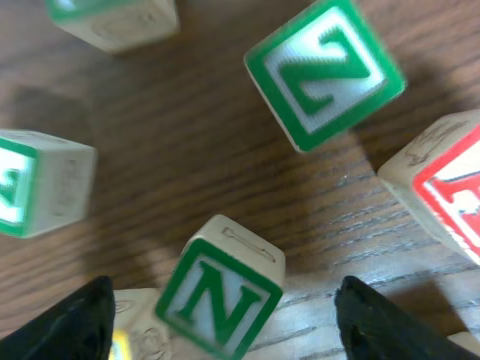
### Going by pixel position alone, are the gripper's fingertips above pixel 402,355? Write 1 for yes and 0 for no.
1

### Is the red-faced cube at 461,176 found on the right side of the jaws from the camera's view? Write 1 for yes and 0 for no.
1

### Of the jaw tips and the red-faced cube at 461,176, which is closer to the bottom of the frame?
the jaw tips

